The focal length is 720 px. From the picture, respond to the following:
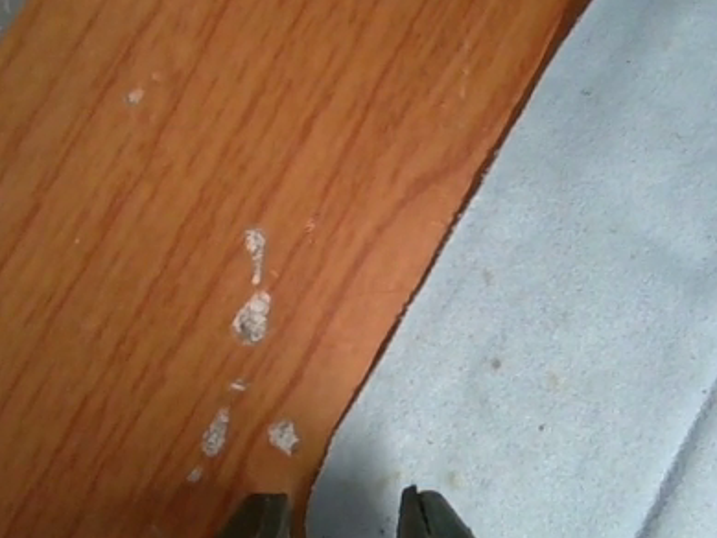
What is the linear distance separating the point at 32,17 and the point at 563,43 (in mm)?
73

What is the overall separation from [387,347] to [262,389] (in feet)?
0.06

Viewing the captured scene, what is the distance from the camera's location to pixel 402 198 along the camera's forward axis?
0.10 metres

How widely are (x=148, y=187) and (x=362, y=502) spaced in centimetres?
5.2

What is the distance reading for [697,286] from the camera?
0.375 feet

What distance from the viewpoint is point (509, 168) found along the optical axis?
0.345 feet

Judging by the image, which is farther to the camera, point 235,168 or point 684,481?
point 684,481

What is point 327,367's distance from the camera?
9.9 cm

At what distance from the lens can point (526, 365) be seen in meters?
0.11

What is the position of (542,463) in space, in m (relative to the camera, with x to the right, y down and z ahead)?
(0.027, 0.029, 0.108)

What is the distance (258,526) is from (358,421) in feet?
0.08

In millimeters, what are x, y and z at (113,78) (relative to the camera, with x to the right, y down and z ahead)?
(-31, -24, 90)

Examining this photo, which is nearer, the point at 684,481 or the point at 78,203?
the point at 78,203

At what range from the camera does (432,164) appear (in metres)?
0.10

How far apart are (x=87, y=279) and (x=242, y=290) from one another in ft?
0.06

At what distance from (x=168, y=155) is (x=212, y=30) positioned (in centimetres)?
1.7

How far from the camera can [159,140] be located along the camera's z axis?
3.61 inches

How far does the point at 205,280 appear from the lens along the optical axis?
0.09 metres

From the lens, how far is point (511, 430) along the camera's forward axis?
0.349 feet

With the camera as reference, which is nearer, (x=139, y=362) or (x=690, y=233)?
(x=139, y=362)

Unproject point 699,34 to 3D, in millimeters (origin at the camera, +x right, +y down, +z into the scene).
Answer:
(53, -36, 113)
